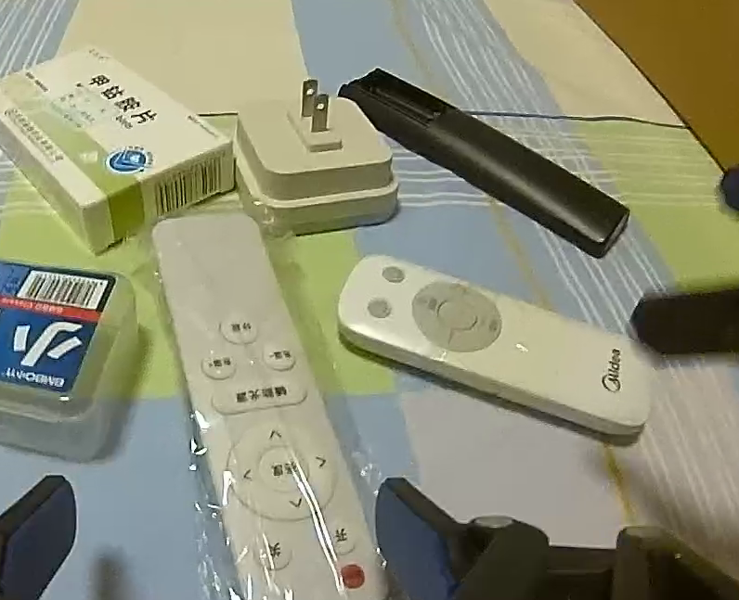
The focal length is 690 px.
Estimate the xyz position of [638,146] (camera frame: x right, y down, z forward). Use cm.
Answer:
(15.6, -8.6, 37.0)

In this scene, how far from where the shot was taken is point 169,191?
266 millimetres

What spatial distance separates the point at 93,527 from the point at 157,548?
0.020 metres

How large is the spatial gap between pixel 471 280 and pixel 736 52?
0.228 metres

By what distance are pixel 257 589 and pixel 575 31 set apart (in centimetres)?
44.5

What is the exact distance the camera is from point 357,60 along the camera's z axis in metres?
0.386

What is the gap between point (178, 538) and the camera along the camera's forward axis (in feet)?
0.603

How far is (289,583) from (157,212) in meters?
0.160

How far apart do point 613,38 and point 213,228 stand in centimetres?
37.2

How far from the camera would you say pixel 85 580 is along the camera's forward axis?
0.555 ft

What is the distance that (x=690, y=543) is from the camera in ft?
0.678

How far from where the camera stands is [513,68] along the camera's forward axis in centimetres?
40.8

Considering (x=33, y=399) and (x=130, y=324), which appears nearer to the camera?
(x=33, y=399)

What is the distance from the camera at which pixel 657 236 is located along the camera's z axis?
0.315m

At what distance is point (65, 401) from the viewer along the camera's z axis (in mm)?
176

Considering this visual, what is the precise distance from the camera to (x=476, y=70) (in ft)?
1.313

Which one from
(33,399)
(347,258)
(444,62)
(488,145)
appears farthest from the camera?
(444,62)

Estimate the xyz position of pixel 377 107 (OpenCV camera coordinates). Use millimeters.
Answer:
(6, -95, 335)

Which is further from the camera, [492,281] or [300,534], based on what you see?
[492,281]

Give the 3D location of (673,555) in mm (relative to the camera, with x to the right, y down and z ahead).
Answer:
(45, 35, 87)

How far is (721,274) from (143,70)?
318 mm

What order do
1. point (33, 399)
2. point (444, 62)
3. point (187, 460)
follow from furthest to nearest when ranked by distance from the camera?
point (444, 62) → point (187, 460) → point (33, 399)
